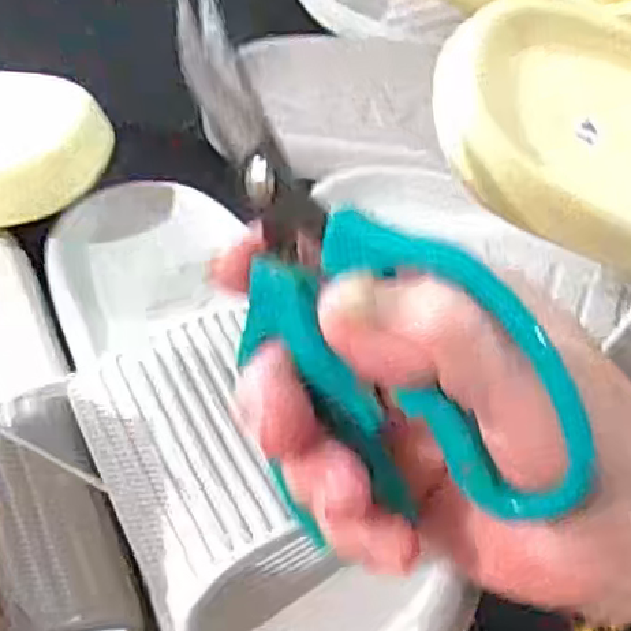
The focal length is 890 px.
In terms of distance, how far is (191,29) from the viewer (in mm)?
223

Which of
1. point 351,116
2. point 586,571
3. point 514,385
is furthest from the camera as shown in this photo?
point 351,116

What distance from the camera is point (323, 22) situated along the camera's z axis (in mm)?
511

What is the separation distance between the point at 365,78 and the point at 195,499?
26.9cm

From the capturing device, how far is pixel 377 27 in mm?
493

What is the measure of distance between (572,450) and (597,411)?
19 mm

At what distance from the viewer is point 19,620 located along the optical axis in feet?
0.842

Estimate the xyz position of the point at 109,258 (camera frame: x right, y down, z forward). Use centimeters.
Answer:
(-8.3, -2.2, 38.1)

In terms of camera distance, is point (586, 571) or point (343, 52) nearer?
point (586, 571)

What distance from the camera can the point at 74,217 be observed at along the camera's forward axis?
0.390 metres

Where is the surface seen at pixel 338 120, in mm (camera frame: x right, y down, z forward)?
(13, -93, 448)

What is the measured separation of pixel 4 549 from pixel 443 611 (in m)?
0.129

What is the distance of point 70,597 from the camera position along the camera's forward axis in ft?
0.854

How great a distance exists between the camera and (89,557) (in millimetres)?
267

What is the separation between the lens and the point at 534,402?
0.186m

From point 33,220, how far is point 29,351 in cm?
7.1

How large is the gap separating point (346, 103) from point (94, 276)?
0.514 feet

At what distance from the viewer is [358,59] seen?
459 millimetres

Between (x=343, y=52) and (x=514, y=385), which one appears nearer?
(x=514, y=385)

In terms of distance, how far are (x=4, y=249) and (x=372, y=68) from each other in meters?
0.195

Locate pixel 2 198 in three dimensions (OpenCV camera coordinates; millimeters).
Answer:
(-128, -46, 389)

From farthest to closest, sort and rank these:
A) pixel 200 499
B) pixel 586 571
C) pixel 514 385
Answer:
pixel 200 499, pixel 586 571, pixel 514 385
